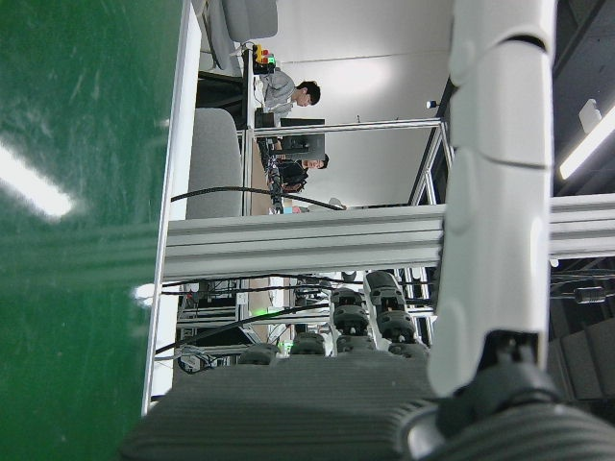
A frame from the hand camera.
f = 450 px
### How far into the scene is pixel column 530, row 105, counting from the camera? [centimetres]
6.7

